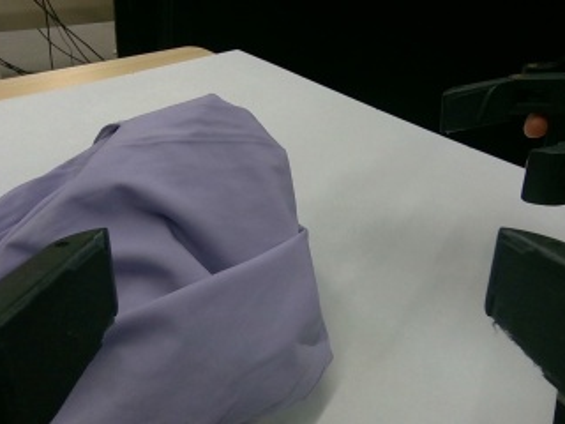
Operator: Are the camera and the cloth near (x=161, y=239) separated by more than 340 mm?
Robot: no
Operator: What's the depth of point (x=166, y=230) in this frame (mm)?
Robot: 157 mm
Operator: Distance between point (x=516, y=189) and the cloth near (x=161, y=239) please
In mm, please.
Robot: 381 mm
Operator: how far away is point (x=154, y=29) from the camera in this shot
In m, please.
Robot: 1.323 m
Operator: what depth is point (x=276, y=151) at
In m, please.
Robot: 0.186 m
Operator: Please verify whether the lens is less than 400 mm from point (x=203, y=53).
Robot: no
